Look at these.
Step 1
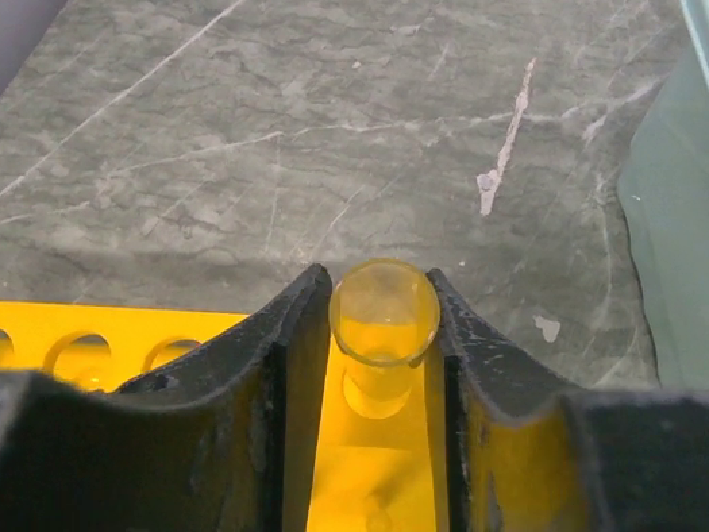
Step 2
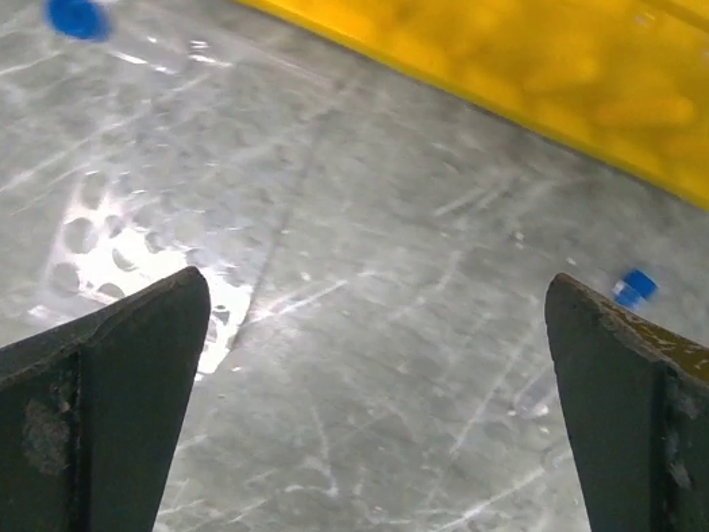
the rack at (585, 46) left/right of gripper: right
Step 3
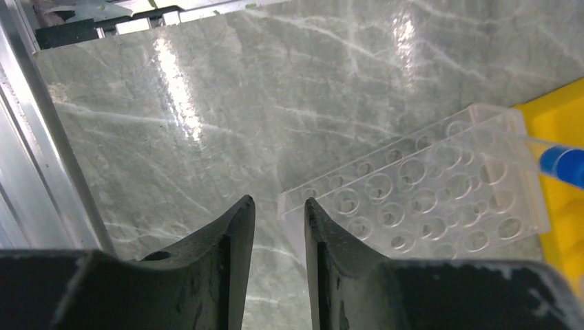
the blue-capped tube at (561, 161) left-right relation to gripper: right
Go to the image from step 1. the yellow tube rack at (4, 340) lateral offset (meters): 0.13 to the left
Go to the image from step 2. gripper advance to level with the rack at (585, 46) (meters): 0.12
